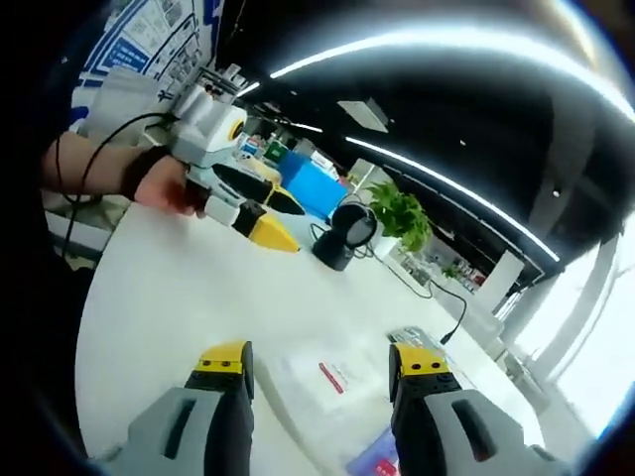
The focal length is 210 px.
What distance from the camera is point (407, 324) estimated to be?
0.410 m

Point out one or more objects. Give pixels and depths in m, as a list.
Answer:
- wide white table (168, 317): 0.107 m
- stand (345, 238): 0.396 m

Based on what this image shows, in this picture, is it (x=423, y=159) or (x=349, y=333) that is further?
(x=423, y=159)

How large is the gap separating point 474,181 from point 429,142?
1106mm

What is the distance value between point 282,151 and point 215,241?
61.4cm

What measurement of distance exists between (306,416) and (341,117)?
5503 mm

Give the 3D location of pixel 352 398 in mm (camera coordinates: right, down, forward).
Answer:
(20, 134, 148)

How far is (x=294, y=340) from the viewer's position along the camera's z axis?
178 mm

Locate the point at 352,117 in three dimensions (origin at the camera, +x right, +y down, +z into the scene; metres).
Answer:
(0.497, -2.777, 3.966)

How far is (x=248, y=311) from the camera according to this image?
0.173 metres

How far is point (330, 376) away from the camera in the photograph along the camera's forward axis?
0.160 meters

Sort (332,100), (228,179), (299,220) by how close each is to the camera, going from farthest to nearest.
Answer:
1. (332,100)
2. (299,220)
3. (228,179)

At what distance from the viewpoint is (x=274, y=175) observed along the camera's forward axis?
24.00 inches

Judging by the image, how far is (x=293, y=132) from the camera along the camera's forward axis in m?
5.630

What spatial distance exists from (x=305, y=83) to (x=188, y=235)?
16.816 feet

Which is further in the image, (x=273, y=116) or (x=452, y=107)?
(x=273, y=116)

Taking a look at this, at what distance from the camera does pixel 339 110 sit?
13.915ft

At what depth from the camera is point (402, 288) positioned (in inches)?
27.33
